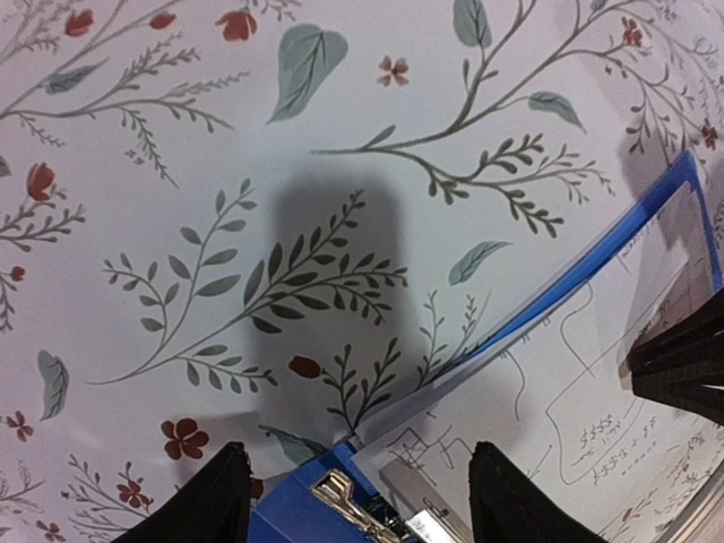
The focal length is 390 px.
Please report the distance between the lens and the point at column 610, row 32. (in m) 0.120 metres.
Give me the direct distance from the point at column 218, row 244 to the point at column 54, row 370. (in m) 0.073 metres.
Hey, which is nearer the camera, the point at column 494, row 404 or the point at column 294, row 138? The point at column 294, row 138.
What's the z-distance of the point at column 218, row 244 from the camera (m)? 0.103 metres.
Give me the depth of the point at column 203, row 310. (in m) 0.104 metres.
Estimate the true distance between the point at column 360, row 128 and the point at column 494, row 404. (in m) 0.101 metres.
depth from camera for the point at column 54, row 370
(in m) 0.096 metres.
